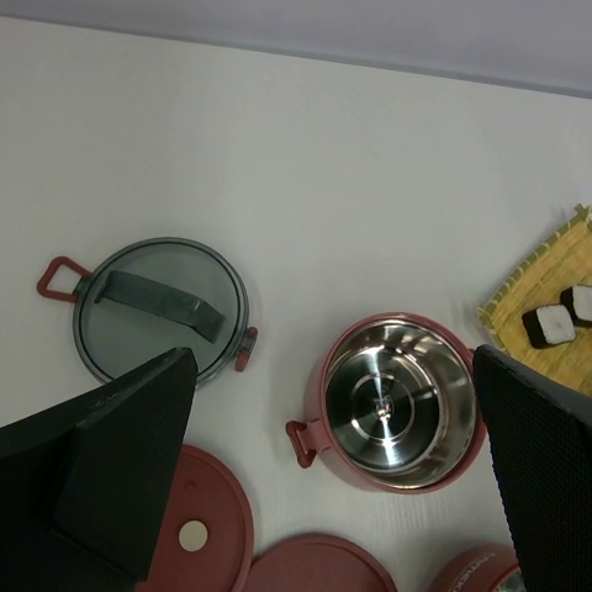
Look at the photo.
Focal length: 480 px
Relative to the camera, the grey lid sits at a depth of 37.0 centimeters.
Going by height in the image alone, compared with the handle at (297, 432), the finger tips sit higher.
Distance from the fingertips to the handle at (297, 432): 25.5 centimeters.
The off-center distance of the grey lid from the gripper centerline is 12.6 centimeters left.
